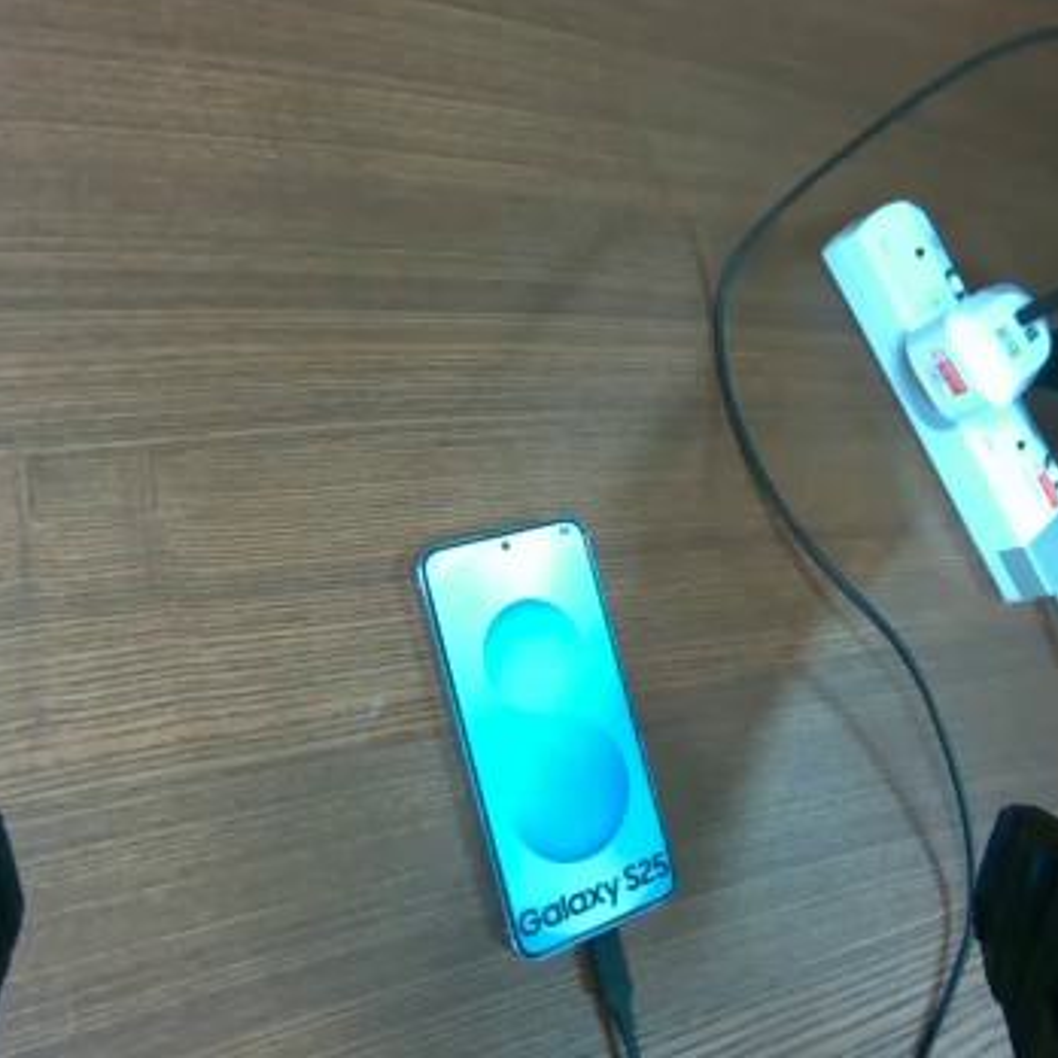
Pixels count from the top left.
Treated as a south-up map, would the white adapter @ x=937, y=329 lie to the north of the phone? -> no
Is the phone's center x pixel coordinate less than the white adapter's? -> yes
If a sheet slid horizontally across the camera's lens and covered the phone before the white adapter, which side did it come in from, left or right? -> left
